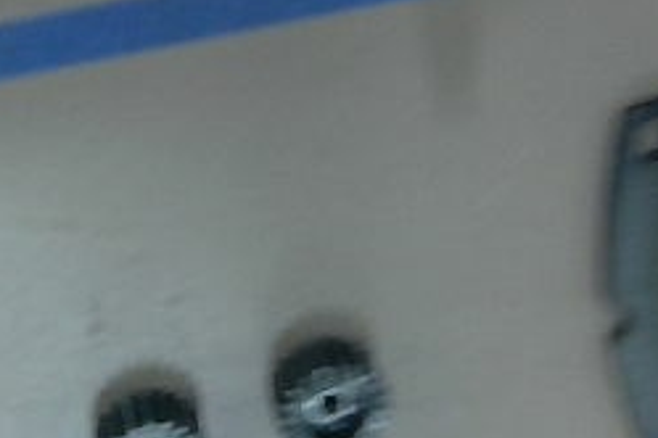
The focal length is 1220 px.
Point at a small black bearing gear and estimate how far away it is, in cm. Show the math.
Pixel: (329, 389)
Endpoints: (276, 397), (384, 397)
Size in pixels = 384 - 276 = 108 px
Physical size ≈ 2.5 cm
Depth = focal length × physical size / size in pixels = 1220 × 2.5 / 108 = 28.2 cm
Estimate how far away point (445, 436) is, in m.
0.29
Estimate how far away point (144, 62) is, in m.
0.25
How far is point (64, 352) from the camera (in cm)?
26.5
